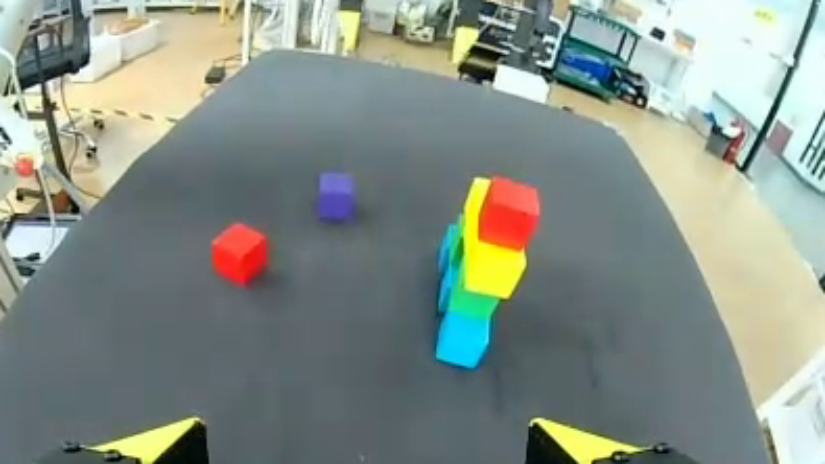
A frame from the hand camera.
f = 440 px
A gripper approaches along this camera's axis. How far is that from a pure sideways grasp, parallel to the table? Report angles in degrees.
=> 38
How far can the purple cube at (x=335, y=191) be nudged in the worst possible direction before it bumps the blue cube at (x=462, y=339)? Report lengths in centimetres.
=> 14.3
